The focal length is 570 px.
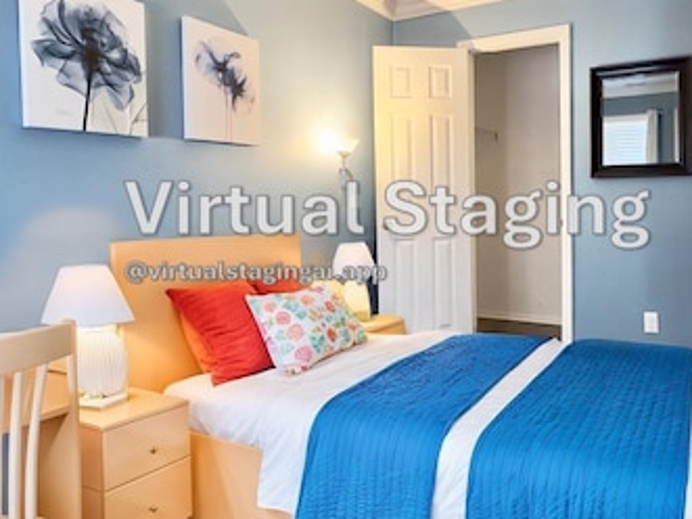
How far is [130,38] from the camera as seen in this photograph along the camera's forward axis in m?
2.40

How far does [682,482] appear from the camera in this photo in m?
1.24

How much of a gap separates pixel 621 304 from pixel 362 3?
103 inches

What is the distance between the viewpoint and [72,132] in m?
2.30

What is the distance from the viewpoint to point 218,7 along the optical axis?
9.21 ft

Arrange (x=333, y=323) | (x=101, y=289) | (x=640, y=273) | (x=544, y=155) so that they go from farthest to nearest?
1. (x=544, y=155)
2. (x=640, y=273)
3. (x=333, y=323)
4. (x=101, y=289)

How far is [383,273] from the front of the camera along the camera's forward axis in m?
3.80

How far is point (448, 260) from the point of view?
3.83 m

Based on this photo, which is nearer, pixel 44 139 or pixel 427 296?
pixel 44 139

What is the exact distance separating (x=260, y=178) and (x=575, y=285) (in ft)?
6.85

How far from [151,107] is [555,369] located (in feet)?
6.56

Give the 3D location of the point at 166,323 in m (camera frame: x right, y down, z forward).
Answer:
(-0.74, 0.26, 2.60)

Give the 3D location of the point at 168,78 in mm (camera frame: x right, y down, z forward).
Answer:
(-764, -816, 2624)

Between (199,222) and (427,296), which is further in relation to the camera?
(427,296)

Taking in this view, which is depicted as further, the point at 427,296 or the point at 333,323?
the point at 427,296

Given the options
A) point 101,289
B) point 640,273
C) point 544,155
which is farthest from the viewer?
point 544,155

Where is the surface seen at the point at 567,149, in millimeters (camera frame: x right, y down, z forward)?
(1462, -724, 3489)

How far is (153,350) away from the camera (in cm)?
255

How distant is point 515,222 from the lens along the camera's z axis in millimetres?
5322

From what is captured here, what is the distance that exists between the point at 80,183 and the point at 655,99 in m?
3.05

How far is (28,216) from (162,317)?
65cm

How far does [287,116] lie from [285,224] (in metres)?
0.62

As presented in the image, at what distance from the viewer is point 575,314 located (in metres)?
3.56
